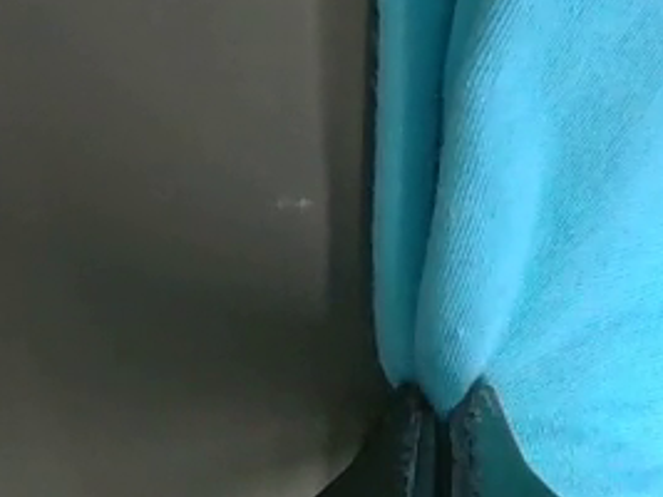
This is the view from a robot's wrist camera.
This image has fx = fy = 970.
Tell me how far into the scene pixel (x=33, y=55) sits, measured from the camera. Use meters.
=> About 0.104 m from the camera.
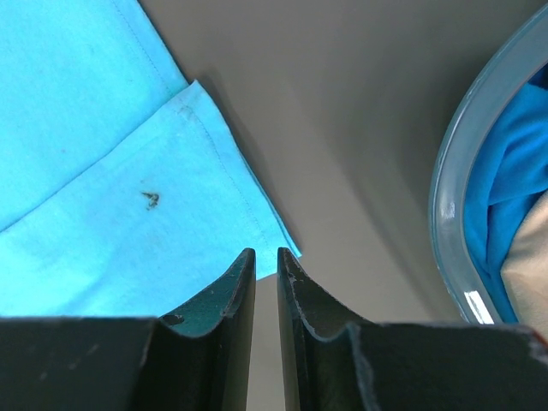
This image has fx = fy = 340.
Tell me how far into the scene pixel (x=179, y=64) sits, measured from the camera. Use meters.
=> About 0.182 m from the camera.
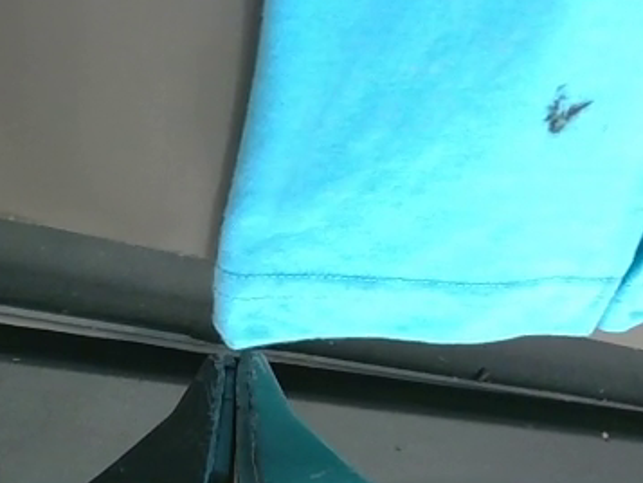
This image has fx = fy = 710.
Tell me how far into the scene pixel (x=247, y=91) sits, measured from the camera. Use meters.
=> About 0.149 m from the camera.
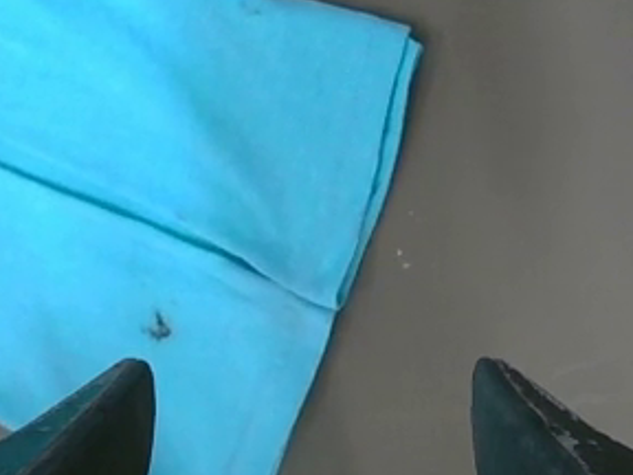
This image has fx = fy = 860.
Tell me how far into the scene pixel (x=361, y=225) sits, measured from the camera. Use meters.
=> About 0.304 m from the camera.
